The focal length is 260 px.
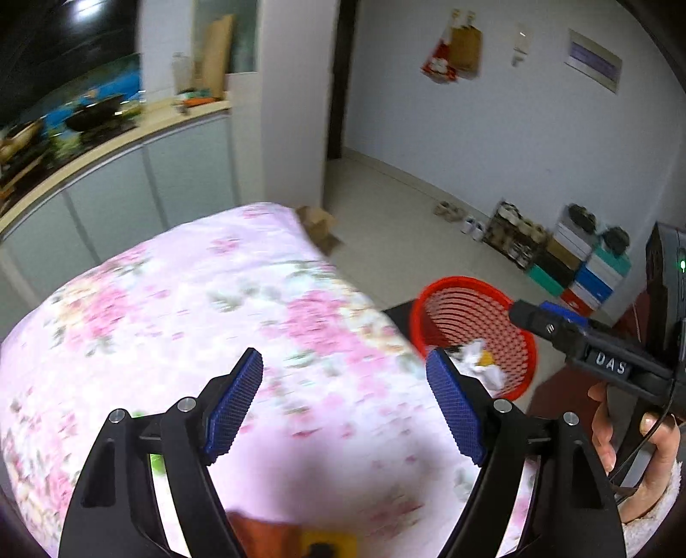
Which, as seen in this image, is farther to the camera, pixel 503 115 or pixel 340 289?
pixel 503 115

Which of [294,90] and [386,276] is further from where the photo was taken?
[386,276]

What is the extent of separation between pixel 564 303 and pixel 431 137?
1548 mm

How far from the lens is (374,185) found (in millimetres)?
1983

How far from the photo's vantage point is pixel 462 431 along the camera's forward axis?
2.85 inches

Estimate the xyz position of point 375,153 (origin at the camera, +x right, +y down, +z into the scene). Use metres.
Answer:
(0.299, -1.185, 2.161)

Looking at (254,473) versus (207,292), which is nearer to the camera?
(254,473)

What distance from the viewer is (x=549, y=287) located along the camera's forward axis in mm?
1356

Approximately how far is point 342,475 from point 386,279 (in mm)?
1160

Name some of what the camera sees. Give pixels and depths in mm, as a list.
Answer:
- pink floral cloth (206,309): 285 mm

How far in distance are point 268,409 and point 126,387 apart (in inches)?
6.70

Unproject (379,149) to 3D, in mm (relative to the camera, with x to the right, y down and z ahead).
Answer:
(331, -1199, 2108)

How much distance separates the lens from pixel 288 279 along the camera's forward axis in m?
0.328

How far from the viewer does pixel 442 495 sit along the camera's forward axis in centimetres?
17.3

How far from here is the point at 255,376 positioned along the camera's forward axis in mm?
104

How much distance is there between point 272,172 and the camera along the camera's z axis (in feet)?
3.117

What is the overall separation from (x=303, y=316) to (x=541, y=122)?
1.836m

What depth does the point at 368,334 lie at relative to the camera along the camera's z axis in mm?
285
